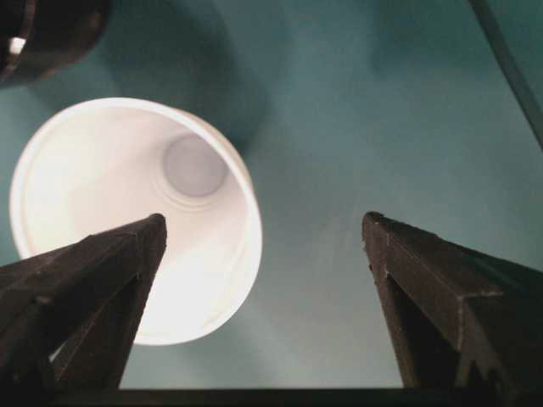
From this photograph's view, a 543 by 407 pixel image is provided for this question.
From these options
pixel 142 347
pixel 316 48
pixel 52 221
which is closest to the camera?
pixel 52 221

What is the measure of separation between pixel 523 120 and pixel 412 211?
5.8cm

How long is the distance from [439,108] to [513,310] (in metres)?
0.165

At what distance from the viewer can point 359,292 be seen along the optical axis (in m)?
0.247

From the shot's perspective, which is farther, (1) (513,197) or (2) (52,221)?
(1) (513,197)

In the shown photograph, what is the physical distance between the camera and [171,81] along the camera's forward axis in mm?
222

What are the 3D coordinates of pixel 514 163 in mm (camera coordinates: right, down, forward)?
(97, -27, 220)

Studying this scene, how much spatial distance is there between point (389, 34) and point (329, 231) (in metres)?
0.087

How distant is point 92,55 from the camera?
22.1 centimetres

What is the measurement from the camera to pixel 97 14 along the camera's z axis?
20.4 centimetres

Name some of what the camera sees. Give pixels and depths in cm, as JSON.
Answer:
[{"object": "cup", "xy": [126, 211], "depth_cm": 21.8}]

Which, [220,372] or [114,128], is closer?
[114,128]

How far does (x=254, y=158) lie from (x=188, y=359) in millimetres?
110

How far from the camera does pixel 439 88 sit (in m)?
0.214

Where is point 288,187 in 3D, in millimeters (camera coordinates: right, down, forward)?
(2, -18, 233)

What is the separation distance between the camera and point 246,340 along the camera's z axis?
261mm

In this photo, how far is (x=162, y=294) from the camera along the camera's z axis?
0.198 m

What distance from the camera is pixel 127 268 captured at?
97 mm
